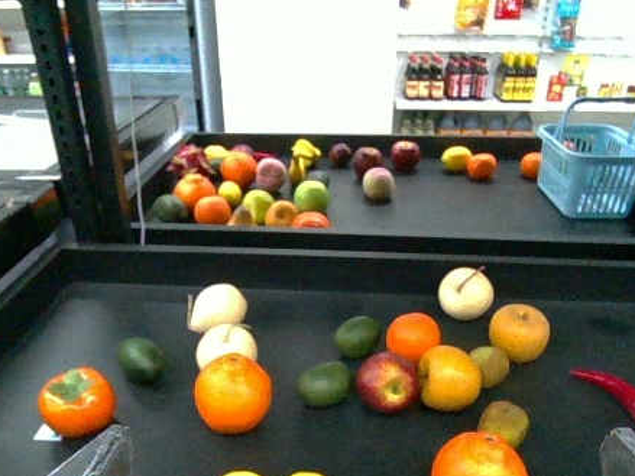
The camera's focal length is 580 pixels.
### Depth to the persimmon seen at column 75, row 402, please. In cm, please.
The camera is 70.0 cm from the persimmon seen at column 75, row 402.

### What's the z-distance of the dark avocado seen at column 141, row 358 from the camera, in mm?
809 mm from the camera.

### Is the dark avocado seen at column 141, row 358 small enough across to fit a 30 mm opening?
no

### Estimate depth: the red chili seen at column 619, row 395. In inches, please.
Roughly 30.9 in from the viewpoint.

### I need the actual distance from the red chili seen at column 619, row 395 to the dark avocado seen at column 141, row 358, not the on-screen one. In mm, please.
roughly 665 mm

